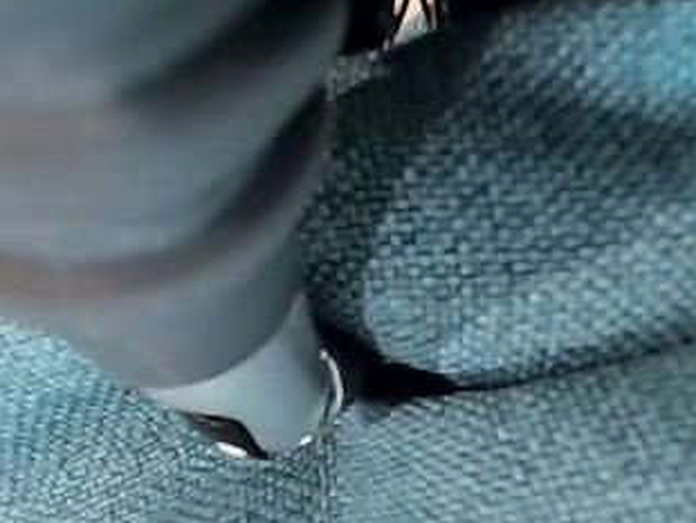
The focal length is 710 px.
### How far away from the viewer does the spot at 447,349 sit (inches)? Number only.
3.6

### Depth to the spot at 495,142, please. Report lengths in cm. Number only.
9.1

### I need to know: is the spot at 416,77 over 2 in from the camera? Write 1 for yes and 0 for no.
1

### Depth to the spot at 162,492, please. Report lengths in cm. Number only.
10.0

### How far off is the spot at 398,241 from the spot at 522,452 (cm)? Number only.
3.2

